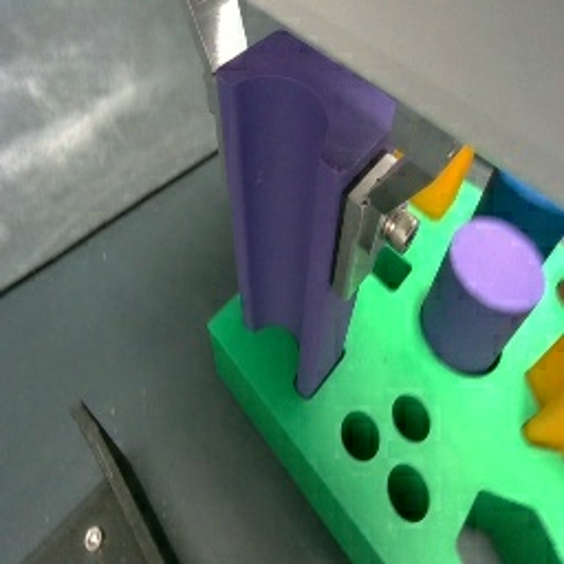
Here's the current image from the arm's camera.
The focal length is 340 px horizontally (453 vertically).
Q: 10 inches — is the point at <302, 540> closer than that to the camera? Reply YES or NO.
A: YES
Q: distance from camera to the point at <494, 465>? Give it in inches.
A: 7.3
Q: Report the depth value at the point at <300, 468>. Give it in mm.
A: 202
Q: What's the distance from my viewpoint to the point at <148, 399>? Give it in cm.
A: 25.3
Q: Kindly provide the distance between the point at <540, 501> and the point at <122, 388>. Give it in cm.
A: 26.6
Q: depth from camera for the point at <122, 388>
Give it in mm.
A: 257
